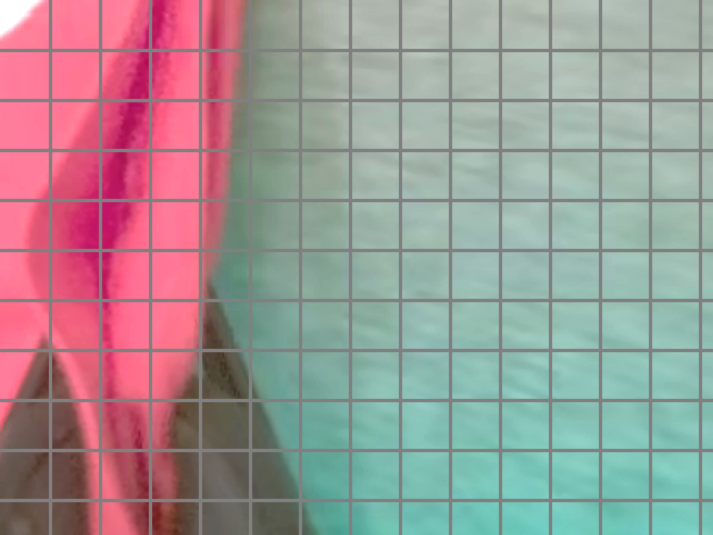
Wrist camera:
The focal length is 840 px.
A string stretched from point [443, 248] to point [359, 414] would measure 0.021 meters.
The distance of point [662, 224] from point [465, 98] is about 0.025 meters.
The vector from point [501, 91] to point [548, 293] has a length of 0.024 meters.
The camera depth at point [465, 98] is 0.105 meters.
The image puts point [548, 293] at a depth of 0.100 meters.
